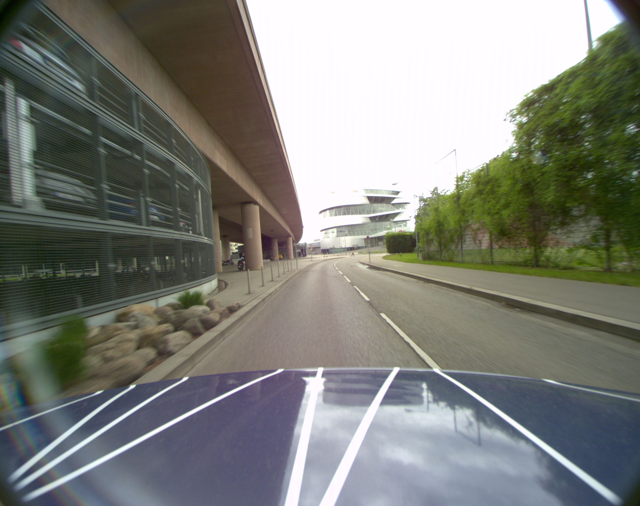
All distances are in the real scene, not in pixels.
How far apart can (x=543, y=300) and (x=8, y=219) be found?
1102 cm

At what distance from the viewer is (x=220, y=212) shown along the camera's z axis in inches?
1132

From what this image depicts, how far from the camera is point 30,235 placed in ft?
12.3

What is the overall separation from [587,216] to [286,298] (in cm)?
1161

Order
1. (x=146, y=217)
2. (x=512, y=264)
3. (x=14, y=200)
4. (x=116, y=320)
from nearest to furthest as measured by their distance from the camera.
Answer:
(x=14, y=200) < (x=116, y=320) < (x=146, y=217) < (x=512, y=264)

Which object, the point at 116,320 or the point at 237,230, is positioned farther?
the point at 237,230

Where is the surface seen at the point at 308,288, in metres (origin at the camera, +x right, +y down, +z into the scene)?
(-0.59, 1.58, 10.74)

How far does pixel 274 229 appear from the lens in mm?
53389

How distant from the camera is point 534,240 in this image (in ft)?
34.3

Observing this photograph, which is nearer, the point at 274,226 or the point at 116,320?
the point at 116,320

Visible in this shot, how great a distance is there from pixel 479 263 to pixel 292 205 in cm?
3147

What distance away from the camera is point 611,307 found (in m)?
4.86

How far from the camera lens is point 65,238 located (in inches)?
176

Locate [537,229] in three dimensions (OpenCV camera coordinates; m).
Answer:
(9.78, -1.16, 10.18)

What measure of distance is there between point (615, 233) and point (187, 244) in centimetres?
1511

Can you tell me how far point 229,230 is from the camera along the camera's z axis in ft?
188

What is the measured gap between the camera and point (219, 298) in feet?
29.1

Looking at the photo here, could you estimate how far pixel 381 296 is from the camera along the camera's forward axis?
8.51 meters

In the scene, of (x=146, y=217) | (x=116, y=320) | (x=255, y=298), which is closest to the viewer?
(x=116, y=320)

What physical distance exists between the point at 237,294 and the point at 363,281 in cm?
673

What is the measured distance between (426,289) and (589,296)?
4432mm

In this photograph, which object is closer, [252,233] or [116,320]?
[116,320]

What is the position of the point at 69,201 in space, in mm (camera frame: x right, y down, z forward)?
(-5171, -1108, 4614)
